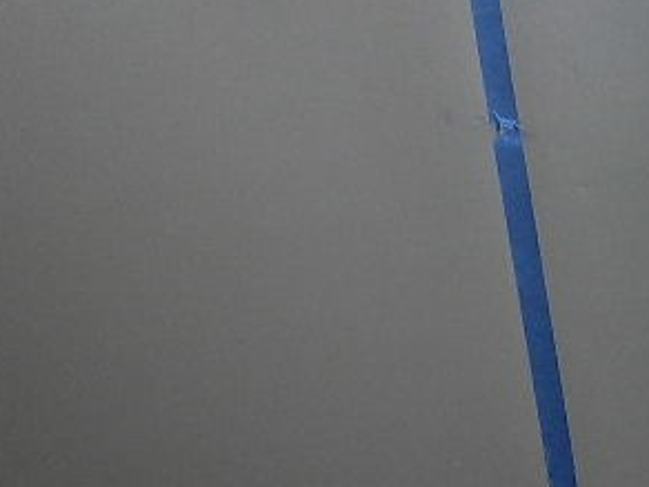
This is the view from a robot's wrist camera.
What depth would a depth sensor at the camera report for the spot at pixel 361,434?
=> About 37.4 cm.
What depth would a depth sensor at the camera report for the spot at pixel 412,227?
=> About 36.0 cm.
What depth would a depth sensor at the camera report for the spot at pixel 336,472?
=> About 37.7 cm.
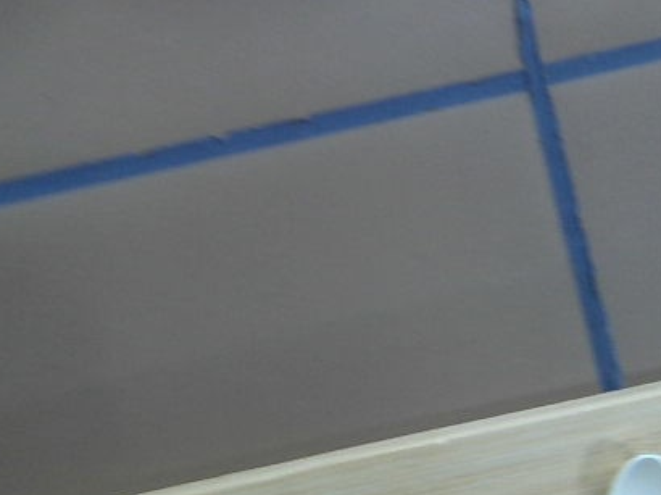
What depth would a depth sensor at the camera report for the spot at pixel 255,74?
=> About 31.0 cm.
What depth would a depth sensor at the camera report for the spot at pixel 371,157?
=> About 31.1 cm.
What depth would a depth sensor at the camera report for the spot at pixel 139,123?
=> About 30.3 cm.
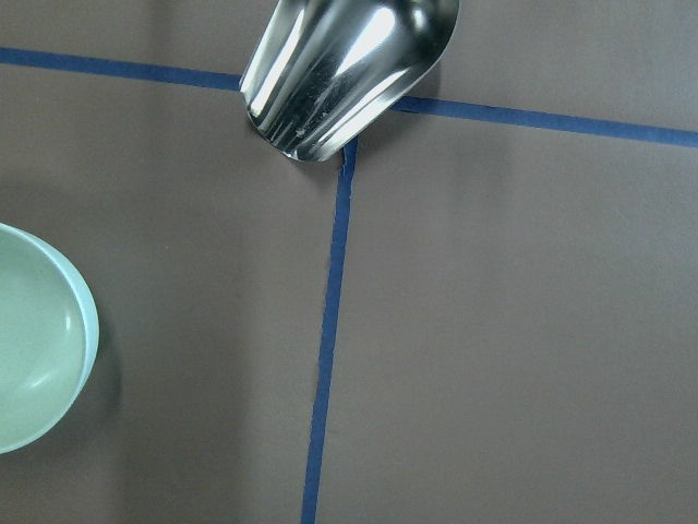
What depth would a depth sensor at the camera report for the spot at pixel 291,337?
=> About 34.2 cm.
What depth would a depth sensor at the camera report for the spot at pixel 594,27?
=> About 32.9 cm.
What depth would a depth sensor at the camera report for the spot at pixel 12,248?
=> About 31.8 cm.
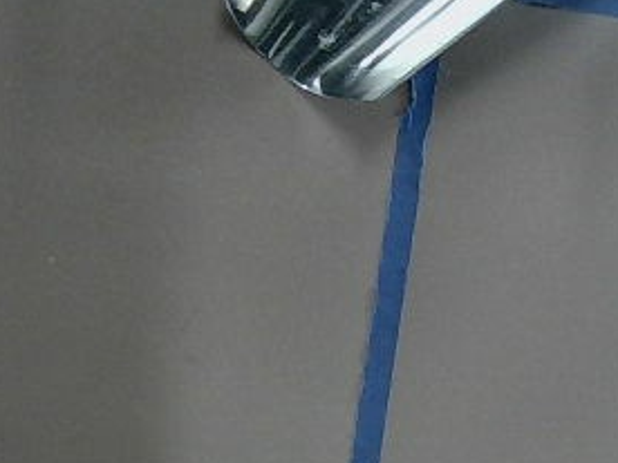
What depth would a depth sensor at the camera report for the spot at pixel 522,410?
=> About 34.8 cm.
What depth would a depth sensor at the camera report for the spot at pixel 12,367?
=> About 35.3 cm.
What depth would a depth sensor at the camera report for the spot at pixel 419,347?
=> About 34.8 cm.
